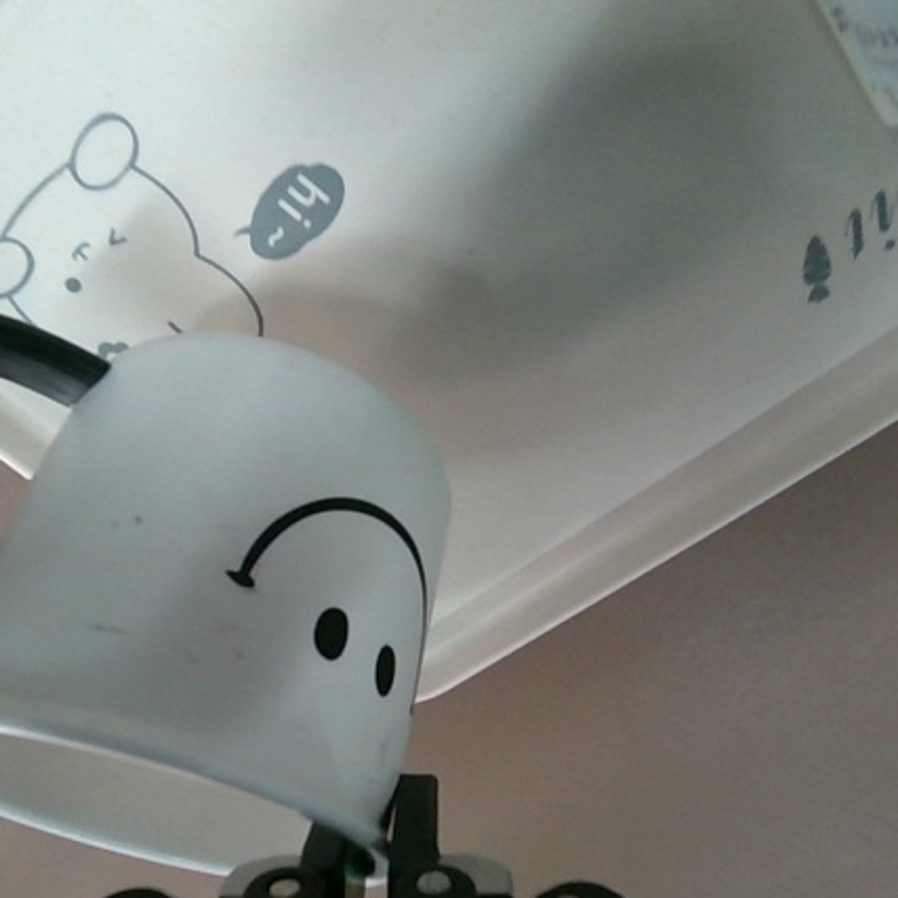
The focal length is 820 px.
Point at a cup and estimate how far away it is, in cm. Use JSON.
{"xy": [171, 678], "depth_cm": 11.0}
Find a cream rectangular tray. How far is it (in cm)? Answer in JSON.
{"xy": [625, 240], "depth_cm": 20.0}
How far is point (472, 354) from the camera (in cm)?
21.7
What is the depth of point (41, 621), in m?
0.111
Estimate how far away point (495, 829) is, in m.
0.337
